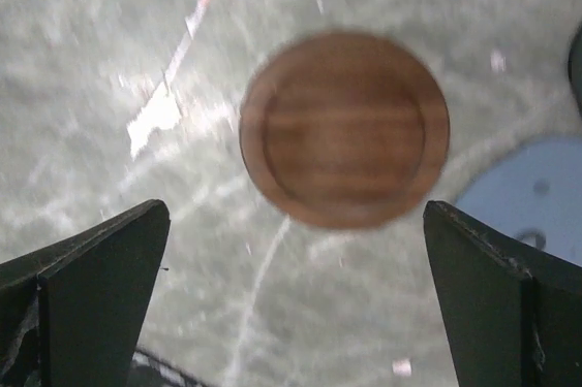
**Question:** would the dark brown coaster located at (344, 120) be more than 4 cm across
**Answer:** Yes.

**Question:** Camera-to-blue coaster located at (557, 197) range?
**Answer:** Around 19.6 cm.

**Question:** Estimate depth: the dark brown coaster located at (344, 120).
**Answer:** Around 19.5 cm.

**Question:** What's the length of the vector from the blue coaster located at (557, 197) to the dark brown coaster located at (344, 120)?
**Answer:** Around 10.0 cm.

